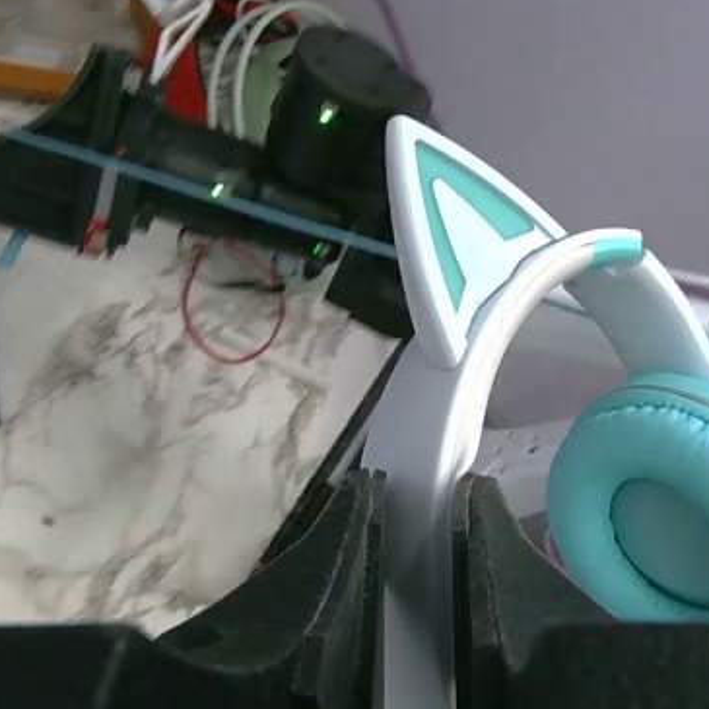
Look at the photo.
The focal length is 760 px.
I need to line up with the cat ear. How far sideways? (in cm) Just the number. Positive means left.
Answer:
-0.8
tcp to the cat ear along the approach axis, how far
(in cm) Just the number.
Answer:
5.0
